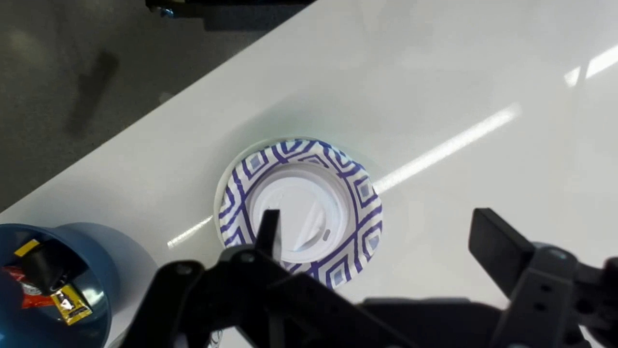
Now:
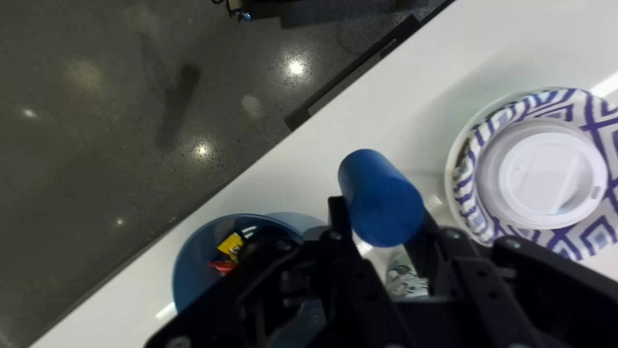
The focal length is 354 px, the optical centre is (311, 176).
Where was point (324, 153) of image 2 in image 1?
[129, 170]
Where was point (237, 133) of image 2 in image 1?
hidden
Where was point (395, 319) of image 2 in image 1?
on the gripper
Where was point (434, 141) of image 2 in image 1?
[230, 170]
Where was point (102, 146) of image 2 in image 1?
[4, 125]
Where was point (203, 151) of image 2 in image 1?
hidden
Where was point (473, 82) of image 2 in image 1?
[265, 121]
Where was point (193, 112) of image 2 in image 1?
[107, 102]
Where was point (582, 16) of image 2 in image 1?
[356, 75]
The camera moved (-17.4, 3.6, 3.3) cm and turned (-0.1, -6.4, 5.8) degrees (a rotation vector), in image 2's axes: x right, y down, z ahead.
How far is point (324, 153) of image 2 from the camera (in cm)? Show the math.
Match in image 1: (129, 170)
Lens distortion: small
Without the rotation = (129, 170) rotated by (0.1, 6.4, -5.8) degrees = (177, 185)
Disparity in x = 177 - 324 = -147 px
Pixels from centre = 177 - 311 = -134 px
Depth = (focal length · move right - pixels from centre · move ahead) / disparity = (354 · (-17.4) - (-134) · 3.3) / (-147) = (-6159.6 - (-442.2)) / (-147) = -5717.4 / (-147) = 38.9 cm
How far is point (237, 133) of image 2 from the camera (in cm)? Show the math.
Match in image 1: hidden, so can't triangulate
Depth by eye ≈ 131.7 cm
